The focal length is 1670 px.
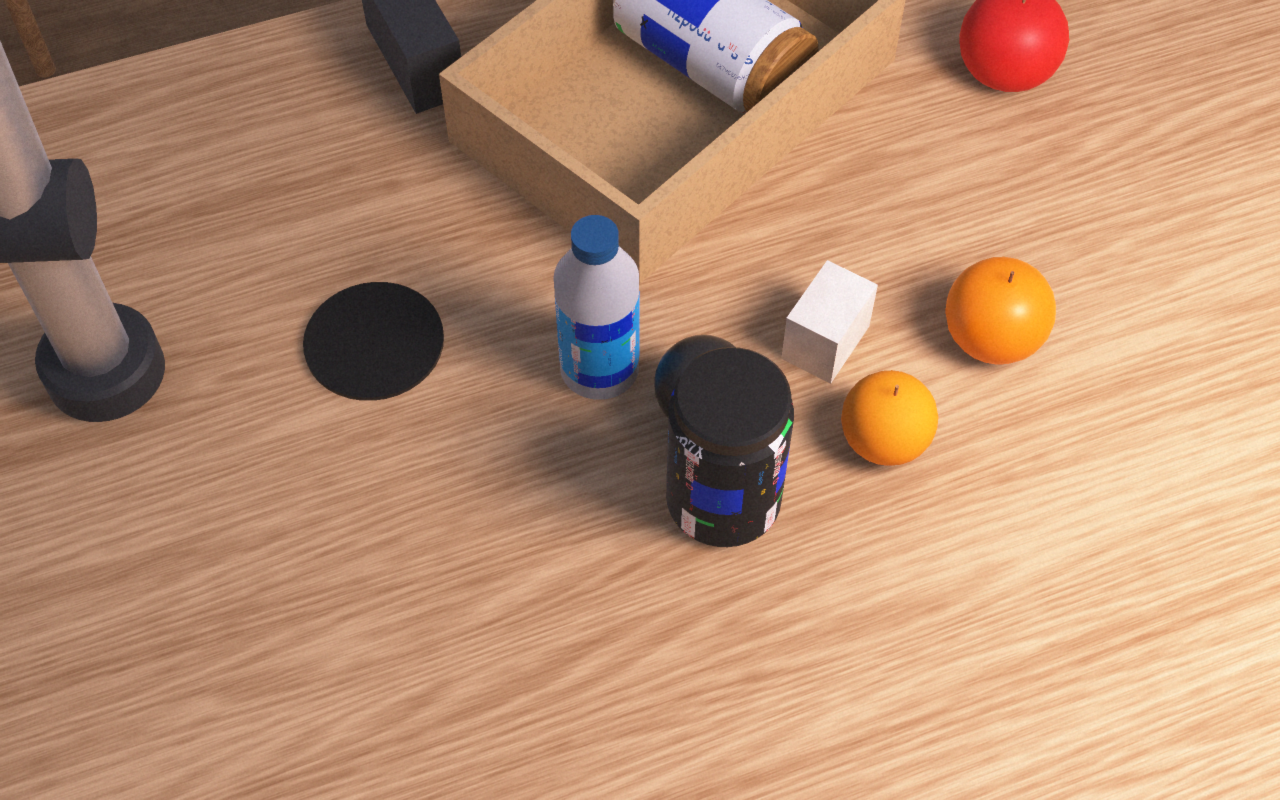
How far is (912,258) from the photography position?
1.231 metres

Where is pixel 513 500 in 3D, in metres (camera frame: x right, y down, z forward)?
(-0.085, 0.068, 1.124)

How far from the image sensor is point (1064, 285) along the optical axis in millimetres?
1218

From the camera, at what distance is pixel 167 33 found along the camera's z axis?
7.997 feet

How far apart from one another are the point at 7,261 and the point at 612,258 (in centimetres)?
36.9

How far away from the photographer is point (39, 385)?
1.173m

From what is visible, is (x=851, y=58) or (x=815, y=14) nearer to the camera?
(x=851, y=58)

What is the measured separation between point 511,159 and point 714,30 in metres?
0.180

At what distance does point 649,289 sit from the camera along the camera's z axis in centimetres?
121.7

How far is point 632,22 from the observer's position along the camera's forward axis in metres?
1.291

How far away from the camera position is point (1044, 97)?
1.315m

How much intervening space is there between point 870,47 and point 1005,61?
4.02 inches

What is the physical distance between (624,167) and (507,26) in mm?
136

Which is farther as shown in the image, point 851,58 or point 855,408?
point 851,58

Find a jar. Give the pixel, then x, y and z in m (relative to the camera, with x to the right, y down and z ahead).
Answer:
(721, 43), at (0.061, -0.265, 1.247)

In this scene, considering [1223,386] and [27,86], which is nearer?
[1223,386]

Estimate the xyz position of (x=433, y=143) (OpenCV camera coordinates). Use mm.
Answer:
(-159, -198, 1290)

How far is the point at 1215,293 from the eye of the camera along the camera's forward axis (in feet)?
3.985
